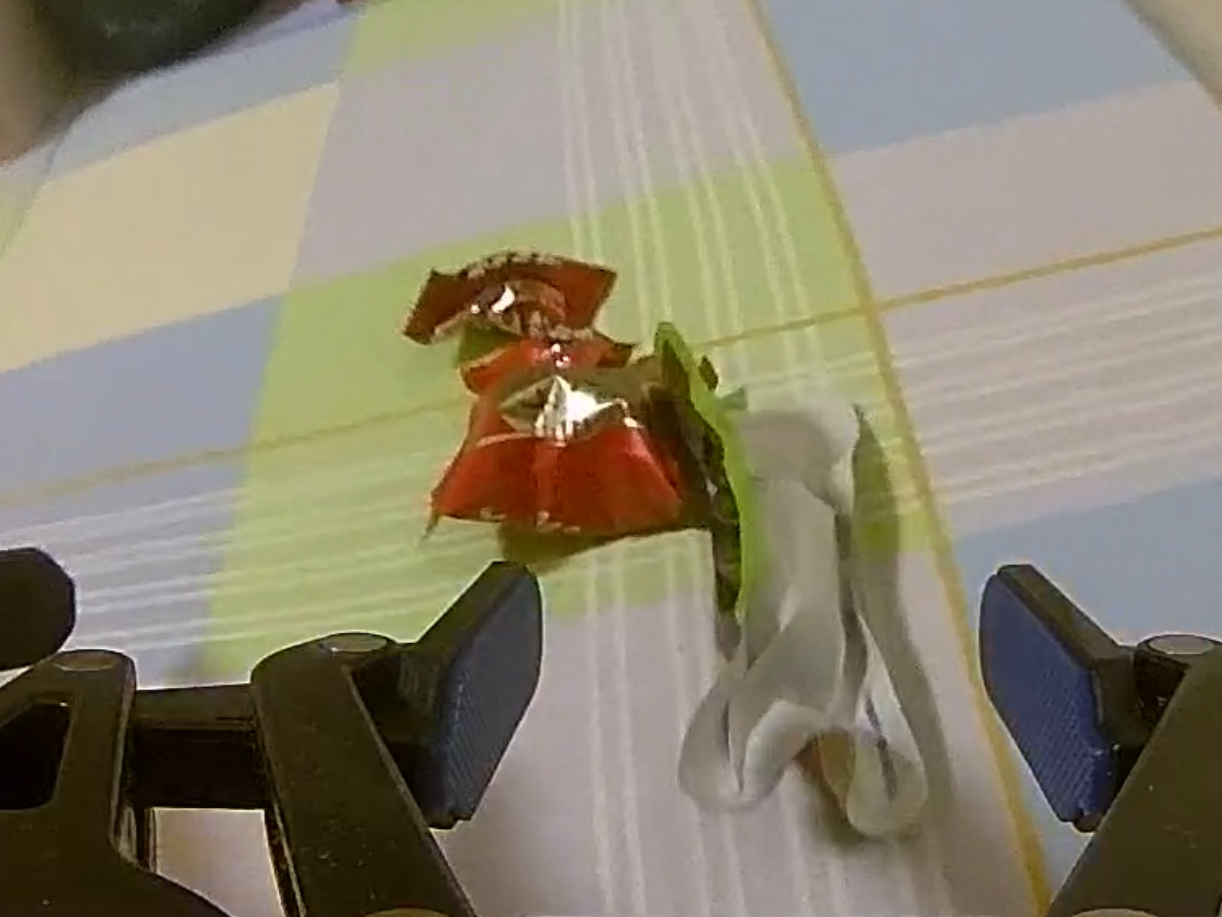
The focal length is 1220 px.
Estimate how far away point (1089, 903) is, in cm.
6.0
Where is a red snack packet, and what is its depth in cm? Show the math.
Pixel: (513, 292)
Edges: (418, 299), (609, 292)
Apparent size = √((609 - 418)² + (299 - 292)²) = 191 px
Actual size ≈ 5.3 cm
Distance = focal length · actual size / apparent size = 1220 · 5.3 / 191 = 33.9 cm
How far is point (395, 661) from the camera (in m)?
0.10
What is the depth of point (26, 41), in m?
0.54
